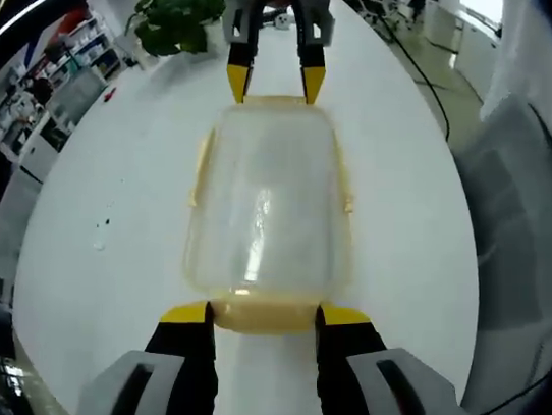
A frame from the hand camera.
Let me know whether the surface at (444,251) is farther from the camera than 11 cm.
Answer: yes
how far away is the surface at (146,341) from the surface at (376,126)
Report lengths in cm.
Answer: I'd say 45.9 cm.
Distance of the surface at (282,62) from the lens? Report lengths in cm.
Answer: 43.3 cm, roughly.
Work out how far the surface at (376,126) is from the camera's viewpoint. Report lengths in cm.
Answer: Approximately 30.4 cm.
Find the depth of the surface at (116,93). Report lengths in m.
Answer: Roughly 0.586 m.
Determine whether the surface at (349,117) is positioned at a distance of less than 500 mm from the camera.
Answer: yes
